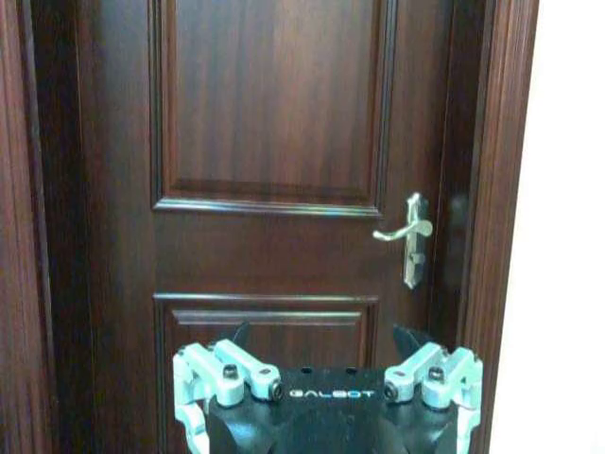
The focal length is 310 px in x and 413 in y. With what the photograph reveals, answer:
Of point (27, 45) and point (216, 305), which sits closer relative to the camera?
point (27, 45)

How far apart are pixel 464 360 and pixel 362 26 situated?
1.771 ft

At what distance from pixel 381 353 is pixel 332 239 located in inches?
8.38

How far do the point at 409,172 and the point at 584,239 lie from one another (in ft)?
1.058

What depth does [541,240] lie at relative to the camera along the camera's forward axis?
550 millimetres

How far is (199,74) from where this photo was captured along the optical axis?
543mm

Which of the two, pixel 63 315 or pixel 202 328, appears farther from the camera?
pixel 202 328

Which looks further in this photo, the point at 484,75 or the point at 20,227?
the point at 484,75

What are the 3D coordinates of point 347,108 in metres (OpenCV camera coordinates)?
(0.075, -0.174, 0.580)

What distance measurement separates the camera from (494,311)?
527mm

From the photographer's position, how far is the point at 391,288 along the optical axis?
63.0 cm

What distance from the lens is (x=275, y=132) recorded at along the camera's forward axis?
0.571 m

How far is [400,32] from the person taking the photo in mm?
574

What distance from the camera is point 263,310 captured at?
23.90 inches

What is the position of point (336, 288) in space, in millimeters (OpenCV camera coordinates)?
(57, 86, 617)

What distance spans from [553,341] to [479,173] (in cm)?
29.6

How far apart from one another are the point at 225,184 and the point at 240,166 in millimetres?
38

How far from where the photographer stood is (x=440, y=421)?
0.372 ft

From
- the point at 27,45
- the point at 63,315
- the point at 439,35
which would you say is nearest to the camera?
the point at 27,45

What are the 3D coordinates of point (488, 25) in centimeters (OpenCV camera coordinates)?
(29.2, -25.1, 49.5)

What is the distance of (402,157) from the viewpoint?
602 millimetres

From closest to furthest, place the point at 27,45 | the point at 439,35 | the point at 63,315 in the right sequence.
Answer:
the point at 27,45 → the point at 63,315 → the point at 439,35

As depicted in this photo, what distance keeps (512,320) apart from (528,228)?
0.422 feet
